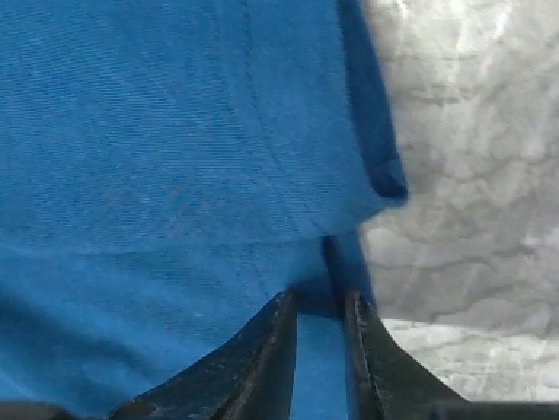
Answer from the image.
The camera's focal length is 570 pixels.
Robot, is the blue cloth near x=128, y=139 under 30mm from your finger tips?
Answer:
No.
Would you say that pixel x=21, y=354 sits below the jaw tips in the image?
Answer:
Yes.
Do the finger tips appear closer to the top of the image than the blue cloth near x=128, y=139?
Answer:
No.
